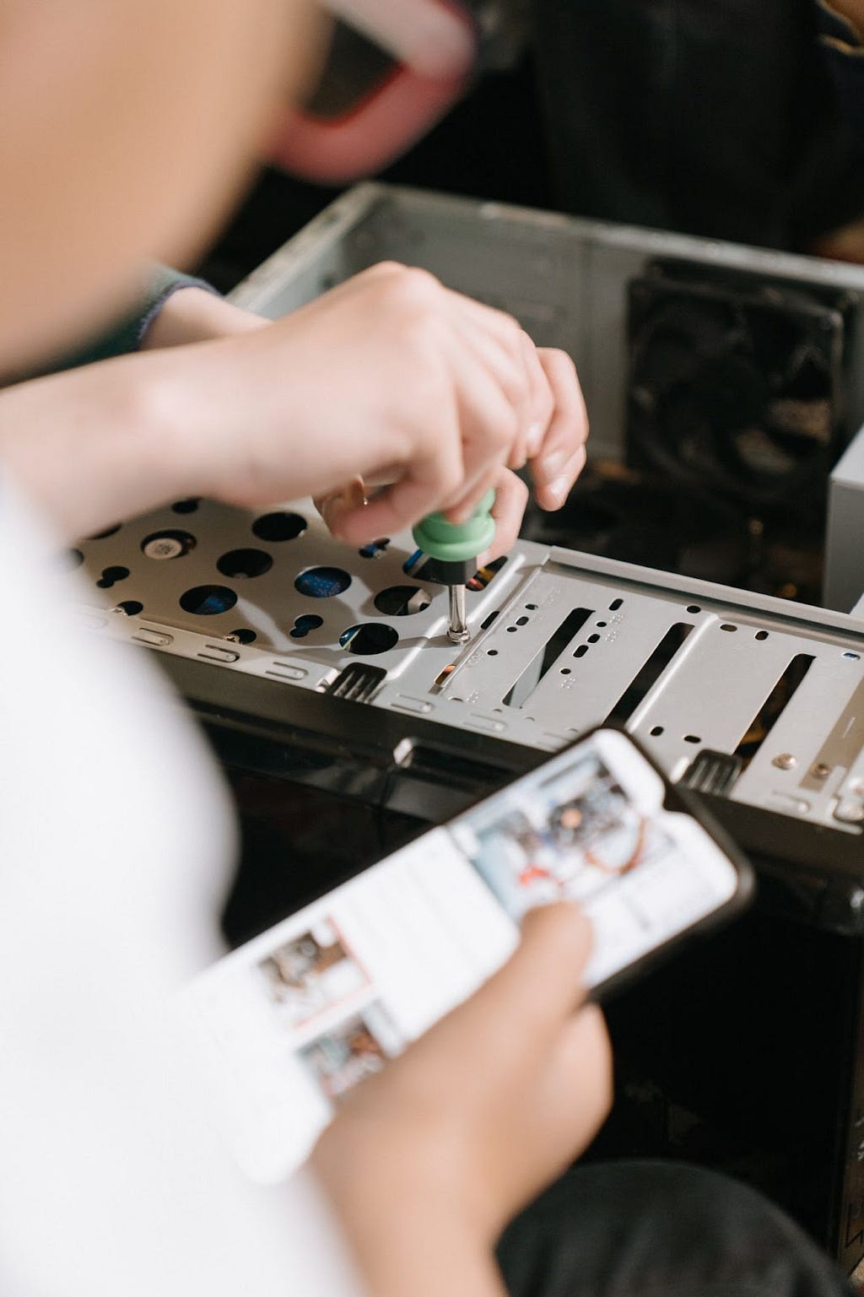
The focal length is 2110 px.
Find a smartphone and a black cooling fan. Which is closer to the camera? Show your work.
Smartphone: at (450, 935), depth: about 57.1 cm
Black cooling fan: at (736, 386), depth: about 91.0 cm
Comparison: 57.1 < 91.0
Closer: smartphone
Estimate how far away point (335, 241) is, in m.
0.941
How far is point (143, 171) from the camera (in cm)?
36.1
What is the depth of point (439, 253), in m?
0.971
